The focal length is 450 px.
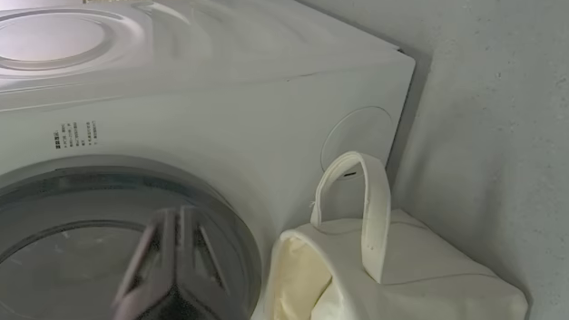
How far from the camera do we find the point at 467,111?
0.614m

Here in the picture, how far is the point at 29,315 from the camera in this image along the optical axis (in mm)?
585

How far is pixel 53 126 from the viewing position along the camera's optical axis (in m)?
0.439

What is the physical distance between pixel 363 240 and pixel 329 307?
0.261 m

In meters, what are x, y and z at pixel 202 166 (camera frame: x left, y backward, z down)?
(0.103, -0.555, 0.009)

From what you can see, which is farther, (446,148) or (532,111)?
(446,148)

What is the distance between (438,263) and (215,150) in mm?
296

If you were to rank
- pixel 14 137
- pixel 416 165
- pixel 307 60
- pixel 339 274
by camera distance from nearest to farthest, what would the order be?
pixel 14 137, pixel 339 274, pixel 307 60, pixel 416 165

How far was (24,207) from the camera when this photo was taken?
438mm

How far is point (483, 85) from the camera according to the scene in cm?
59.1

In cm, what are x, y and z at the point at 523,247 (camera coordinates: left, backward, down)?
(-26.0, -57.1, 9.9)

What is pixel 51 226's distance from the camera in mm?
477

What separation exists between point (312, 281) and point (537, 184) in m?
0.331

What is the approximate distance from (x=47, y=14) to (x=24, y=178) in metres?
0.380

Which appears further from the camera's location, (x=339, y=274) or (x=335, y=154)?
(x=335, y=154)

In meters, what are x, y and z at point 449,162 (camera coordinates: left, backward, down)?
(-0.209, -0.650, 0.004)

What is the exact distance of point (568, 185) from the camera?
516mm

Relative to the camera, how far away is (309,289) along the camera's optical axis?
2.418 feet

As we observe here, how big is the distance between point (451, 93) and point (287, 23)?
0.868ft

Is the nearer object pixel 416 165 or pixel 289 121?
pixel 289 121

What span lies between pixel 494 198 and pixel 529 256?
7.4 cm

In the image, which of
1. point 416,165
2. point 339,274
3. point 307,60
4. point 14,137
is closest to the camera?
point 14,137

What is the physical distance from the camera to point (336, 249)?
0.551 m
